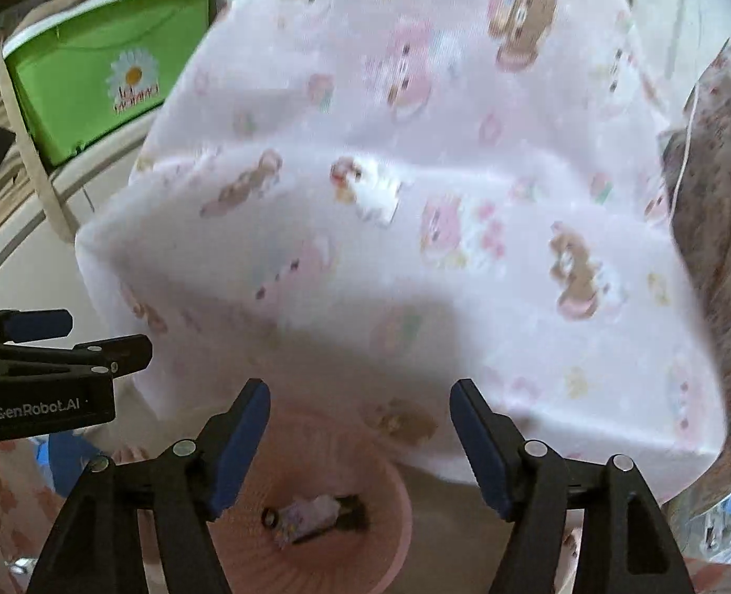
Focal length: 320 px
Which is at less depth: the surface at (406, 101) or the surface at (189, 298)? The surface at (189, 298).
What's the depth to the surface at (172, 116)? Around 24.7 centimetres.
What distance is the surface at (121, 452) from the camera at? Around 43.4 centimetres.
How far into the scene is the surface at (279, 237), counting from the camera? Around 20.4 centimetres.
Compute the depth difference, the surface at (461, 515) minus the surface at (209, 318). Around 24.0 centimetres.
How far are the surface at (189, 298) and the surface at (121, 452) from each other? Around 52.9 centimetres.
